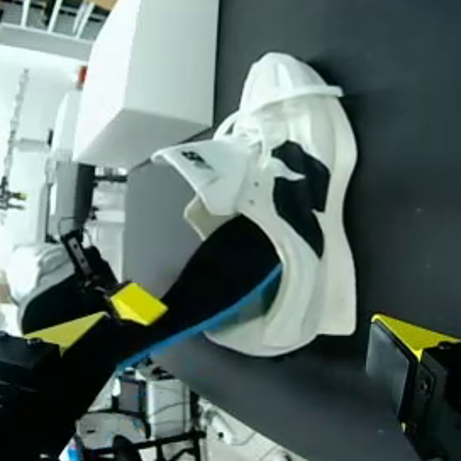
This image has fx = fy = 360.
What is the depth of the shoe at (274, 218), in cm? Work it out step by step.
Actual size ~ 21.2 cm
Opposite edges: (240, 103), (311, 340)
Apparent size = sqrt((311 - 240)**2 + (340 - 103)**2) = 247 px
Depth = focal length * actual size / apparent size = 360 * 21.2 / 247 = 30.9 cm
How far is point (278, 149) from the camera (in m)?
0.30
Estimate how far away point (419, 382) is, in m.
0.07
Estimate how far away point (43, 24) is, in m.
4.01
